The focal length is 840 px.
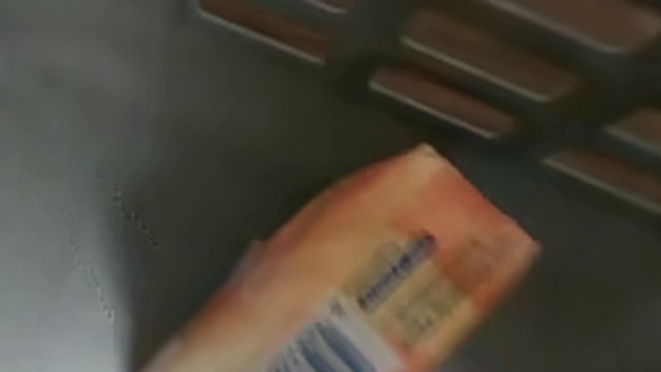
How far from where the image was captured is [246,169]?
0.574ft

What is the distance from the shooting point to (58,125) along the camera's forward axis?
171mm

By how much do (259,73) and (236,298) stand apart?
55 mm

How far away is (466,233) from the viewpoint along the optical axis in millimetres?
133

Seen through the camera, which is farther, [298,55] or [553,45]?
[298,55]

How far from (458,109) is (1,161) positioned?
0.092 meters

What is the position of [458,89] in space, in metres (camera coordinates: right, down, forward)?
(0.021, -0.016, 0.154)

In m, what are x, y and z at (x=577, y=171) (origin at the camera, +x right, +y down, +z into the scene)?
(0.044, -0.002, 0.167)

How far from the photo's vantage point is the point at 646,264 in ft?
0.594

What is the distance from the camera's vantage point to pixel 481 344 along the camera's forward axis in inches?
7.09

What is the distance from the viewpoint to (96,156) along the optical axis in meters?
0.172

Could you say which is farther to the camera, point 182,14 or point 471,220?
point 182,14

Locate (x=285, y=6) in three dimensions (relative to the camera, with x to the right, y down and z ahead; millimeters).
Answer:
(-8, -30, 149)

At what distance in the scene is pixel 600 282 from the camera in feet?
0.596

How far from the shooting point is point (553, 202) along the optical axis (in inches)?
7.04

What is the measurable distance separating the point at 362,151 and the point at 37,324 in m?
0.076

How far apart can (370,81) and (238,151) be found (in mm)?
31

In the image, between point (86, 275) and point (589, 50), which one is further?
point (86, 275)

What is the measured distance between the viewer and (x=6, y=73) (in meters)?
0.170

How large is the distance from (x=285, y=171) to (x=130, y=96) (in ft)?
0.117

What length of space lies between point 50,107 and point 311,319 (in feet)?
0.261
